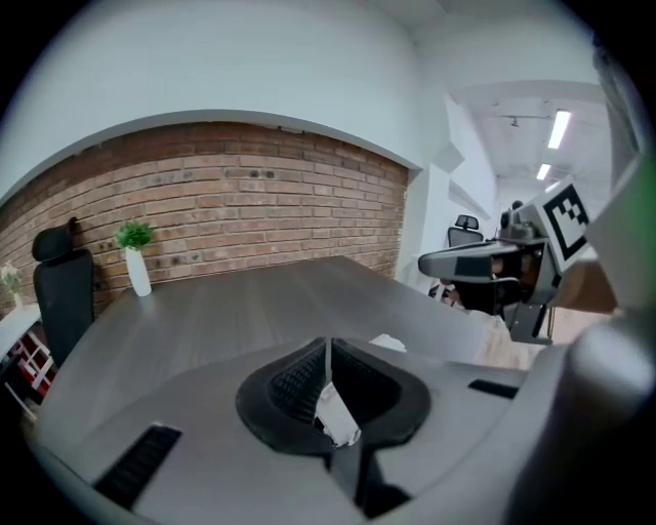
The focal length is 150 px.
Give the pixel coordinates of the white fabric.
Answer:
[337,415]

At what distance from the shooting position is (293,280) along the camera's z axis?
2.034 ft

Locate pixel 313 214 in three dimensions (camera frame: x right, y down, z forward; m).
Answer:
(-0.081, -0.253, 0.804)

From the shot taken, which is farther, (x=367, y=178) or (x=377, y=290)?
(x=367, y=178)

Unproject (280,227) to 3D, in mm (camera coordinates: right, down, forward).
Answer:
(-236, -172, 733)

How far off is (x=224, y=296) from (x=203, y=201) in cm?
41.5

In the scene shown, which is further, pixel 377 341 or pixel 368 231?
pixel 368 231

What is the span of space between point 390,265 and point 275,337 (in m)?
1.182

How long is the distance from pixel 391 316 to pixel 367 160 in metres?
0.934

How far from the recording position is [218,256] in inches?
24.28

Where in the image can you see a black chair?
(62, 298)

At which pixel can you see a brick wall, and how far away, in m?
(237, 206), 0.602 m

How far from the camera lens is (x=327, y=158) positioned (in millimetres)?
745

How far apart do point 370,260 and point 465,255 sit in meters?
1.042

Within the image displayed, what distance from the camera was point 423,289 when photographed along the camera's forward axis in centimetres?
136.8

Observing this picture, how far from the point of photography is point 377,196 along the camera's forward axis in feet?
3.283

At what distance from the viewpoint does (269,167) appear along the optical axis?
0.620m

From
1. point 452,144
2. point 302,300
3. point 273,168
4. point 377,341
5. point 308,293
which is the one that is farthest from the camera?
point 452,144

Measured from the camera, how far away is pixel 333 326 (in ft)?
1.239

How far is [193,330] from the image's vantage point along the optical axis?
302 millimetres
